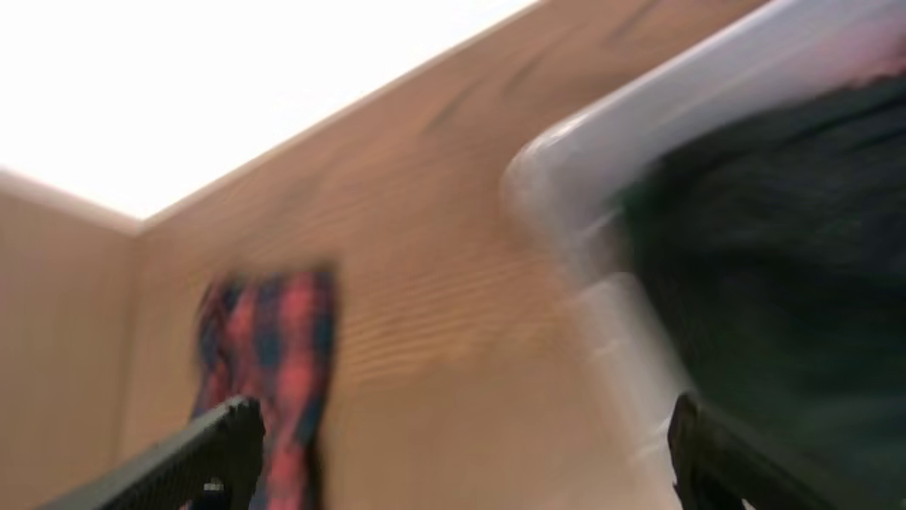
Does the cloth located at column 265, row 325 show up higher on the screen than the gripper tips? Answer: Yes
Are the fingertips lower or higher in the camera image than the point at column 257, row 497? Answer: Higher
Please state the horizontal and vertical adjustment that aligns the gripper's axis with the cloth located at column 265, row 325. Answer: 194 mm left, 195 mm down
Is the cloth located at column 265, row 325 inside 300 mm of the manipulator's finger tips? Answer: No
